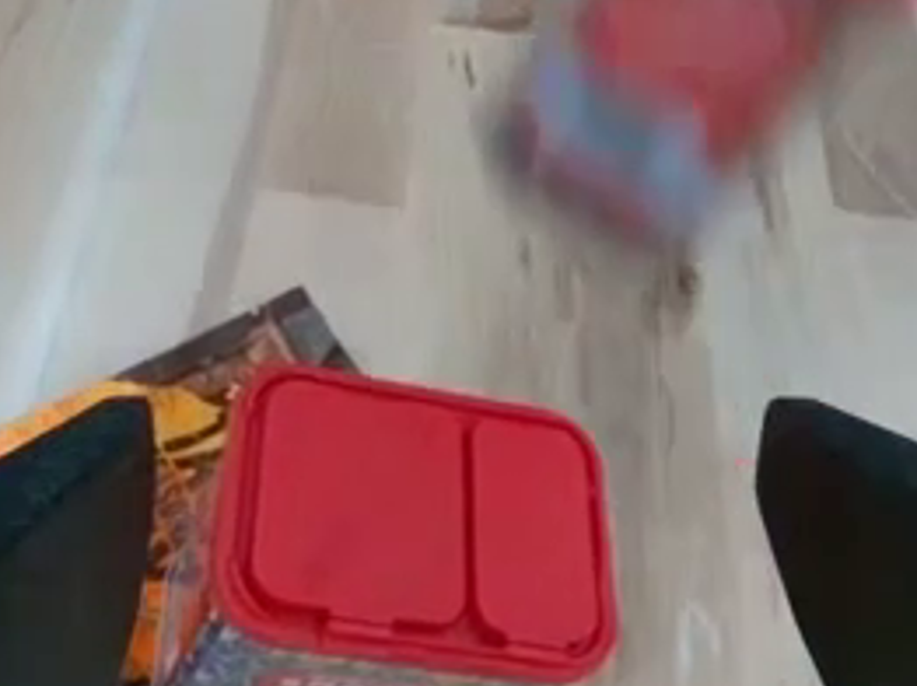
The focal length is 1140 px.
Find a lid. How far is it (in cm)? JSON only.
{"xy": [411, 540], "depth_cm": 18.0}
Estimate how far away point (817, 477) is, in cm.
9.2
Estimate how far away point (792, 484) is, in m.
0.097
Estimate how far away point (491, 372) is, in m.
0.302
